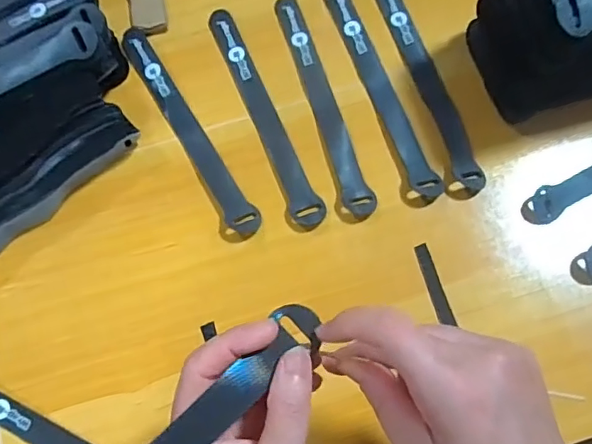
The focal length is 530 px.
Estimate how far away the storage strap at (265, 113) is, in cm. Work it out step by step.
Edge pixels: (210, 17), (315, 227)
True size ≈ 18.4 cm
Apparent size = √((315 - 210)² + (227 - 17)²) = 235 px
Distance from the camera = focal length · true size / apparent size = 530 · 18.4 / 235 = 41.5 cm
